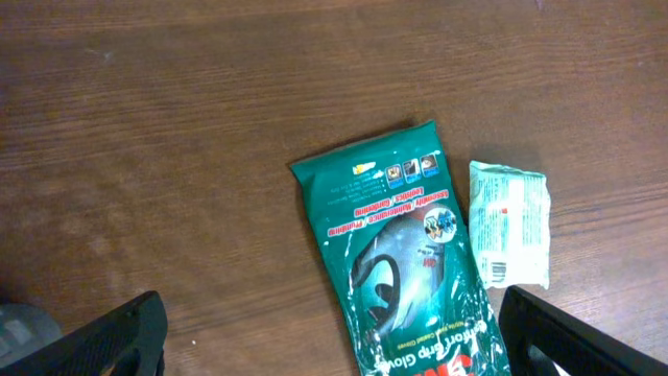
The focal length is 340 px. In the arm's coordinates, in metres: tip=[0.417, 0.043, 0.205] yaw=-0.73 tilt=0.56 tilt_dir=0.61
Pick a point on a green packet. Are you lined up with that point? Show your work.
Green packet: pixel (383, 214)
Spot straight below the gripper: (299, 247)
Gap right in the image: about 0.072 m
Gap up in the image: about 0.030 m
Image right, in the arm's axes = (cos(yaw), sin(yaw)) = (cos(-0.73), sin(-0.73)) = (0.745, -0.667)
Image up, in the arm's axes = (-sin(yaw), cos(yaw)) = (0.667, 0.745)
Move = gap right * image right + gap up * image up = 0.072 * (0.745, -0.667) + 0.030 * (0.667, 0.745) = (0.074, -0.026) m
New position = tip + move = (0.417, 0.043) + (0.074, -0.026) = (0.491, 0.017) m
Distance to move = sqrt(0.074^2 + (-0.026)^2) = 0.078 m
Lined up (within 0.02 m)? 0.078 >= 0.02, so no
